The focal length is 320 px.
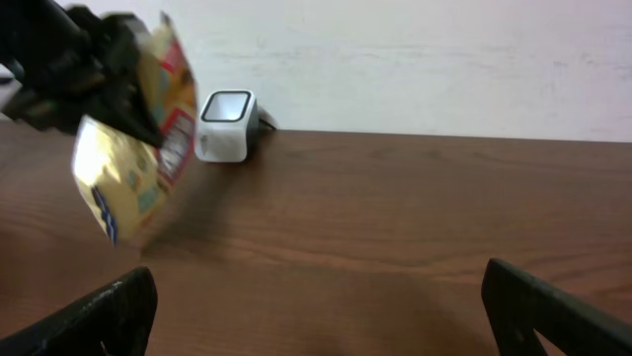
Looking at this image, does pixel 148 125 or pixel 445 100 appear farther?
pixel 445 100

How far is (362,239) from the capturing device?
35.2 cm

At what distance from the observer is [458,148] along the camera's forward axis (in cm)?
52.8

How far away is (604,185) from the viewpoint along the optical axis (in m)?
0.422

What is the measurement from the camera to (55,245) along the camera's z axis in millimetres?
363

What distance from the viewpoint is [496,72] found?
50.6cm

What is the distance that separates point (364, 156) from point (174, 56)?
0.314 m

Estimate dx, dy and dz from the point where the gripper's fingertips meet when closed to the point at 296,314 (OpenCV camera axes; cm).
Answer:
(-1.4, 8.4, 18.0)

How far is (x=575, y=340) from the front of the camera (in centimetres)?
6.2

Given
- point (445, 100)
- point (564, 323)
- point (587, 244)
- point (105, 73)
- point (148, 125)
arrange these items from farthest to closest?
point (445, 100)
point (587, 244)
point (148, 125)
point (105, 73)
point (564, 323)

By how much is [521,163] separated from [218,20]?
538 mm

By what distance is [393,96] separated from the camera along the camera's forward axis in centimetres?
55.4

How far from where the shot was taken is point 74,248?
357mm

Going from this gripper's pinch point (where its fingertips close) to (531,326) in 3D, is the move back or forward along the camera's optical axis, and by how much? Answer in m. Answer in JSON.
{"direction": "back", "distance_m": 0.019}

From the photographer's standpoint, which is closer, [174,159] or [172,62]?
[172,62]

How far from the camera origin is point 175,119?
32.3cm

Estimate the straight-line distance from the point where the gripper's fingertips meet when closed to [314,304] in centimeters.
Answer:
20.4

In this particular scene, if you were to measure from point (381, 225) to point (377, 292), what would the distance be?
0.310ft

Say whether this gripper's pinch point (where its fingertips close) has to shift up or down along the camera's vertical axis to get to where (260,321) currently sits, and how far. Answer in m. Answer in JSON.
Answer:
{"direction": "down", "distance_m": 0.088}

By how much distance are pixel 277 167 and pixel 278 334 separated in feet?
0.913

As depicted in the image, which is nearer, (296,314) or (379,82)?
(296,314)

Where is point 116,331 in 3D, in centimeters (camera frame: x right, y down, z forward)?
(-4.6, 3.6, 7.5)

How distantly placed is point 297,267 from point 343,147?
0.907 feet

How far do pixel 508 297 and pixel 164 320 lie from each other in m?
0.279

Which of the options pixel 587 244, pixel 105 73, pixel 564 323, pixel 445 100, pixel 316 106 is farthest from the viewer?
pixel 316 106

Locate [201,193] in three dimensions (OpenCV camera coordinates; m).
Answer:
(-0.154, 0.023, 0.445)

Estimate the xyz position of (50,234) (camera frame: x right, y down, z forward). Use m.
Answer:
(-0.313, 0.069, 0.379)
